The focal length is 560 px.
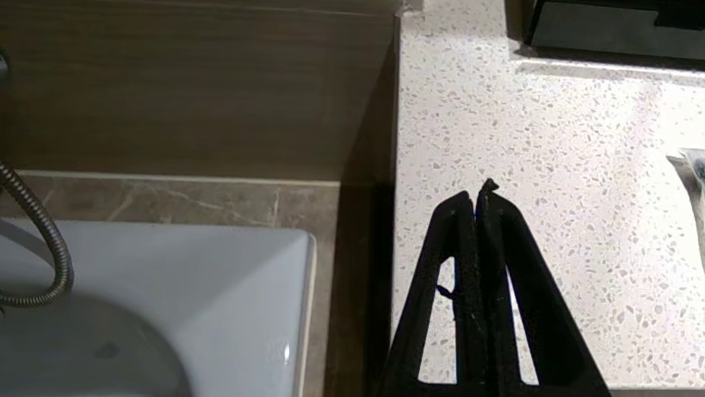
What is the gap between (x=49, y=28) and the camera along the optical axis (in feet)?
1.629

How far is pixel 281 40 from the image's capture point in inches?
18.92

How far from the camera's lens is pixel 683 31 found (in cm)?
40.3

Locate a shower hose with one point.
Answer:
[13, 183]

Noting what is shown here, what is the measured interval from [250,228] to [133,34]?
231mm

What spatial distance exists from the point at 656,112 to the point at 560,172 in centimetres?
10.3

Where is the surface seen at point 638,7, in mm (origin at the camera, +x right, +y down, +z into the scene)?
(208, -140, 395)

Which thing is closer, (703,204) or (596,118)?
(703,204)

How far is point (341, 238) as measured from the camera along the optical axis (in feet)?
2.144

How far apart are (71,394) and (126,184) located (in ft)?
0.799

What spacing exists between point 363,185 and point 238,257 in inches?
6.63

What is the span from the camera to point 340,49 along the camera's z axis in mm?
484

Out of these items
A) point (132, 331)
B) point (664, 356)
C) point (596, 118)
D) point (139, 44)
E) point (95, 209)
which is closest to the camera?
point (664, 356)

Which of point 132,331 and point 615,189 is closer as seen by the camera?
point 615,189

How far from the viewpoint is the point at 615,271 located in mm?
341

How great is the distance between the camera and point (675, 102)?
41.6cm

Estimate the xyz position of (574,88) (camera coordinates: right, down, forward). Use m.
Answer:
(0.173, -0.086, 0.426)

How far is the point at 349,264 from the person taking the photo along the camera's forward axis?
637mm
